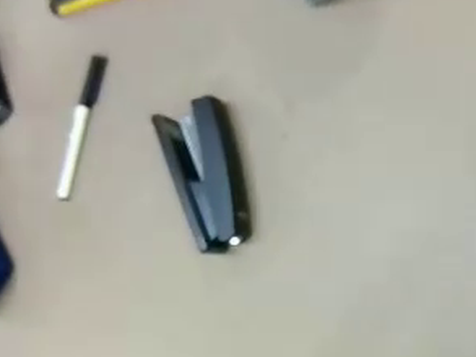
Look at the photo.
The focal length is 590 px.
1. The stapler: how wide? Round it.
0.05 m
